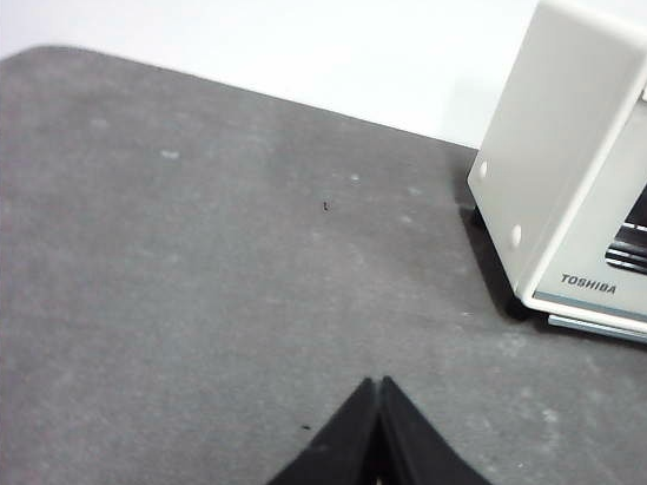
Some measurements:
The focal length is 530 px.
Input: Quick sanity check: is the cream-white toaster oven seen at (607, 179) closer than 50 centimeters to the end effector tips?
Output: yep
